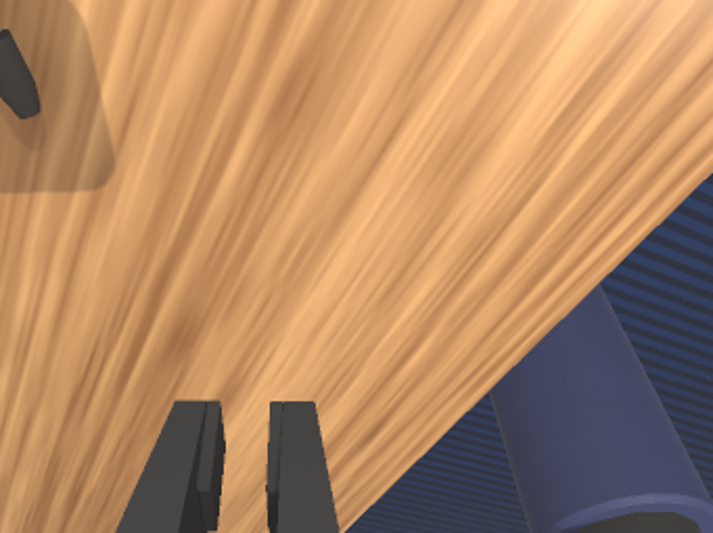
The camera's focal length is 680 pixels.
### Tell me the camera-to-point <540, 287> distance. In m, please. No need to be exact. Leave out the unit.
0.26

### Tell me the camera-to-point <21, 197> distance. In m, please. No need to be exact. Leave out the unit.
0.21

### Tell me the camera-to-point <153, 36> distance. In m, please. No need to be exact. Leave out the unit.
0.18

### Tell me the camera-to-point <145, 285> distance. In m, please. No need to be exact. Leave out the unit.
0.24

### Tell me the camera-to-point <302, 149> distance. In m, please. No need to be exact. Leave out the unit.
0.21

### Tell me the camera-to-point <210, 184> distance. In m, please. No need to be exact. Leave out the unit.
0.21

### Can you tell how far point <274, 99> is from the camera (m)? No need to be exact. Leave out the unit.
0.20

